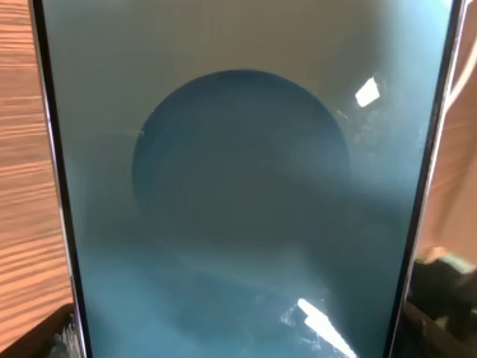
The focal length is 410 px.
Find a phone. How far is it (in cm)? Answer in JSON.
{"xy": [248, 64], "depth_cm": 6.9}
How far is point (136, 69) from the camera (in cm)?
6.9
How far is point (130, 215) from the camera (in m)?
0.078
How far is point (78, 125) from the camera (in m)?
0.073
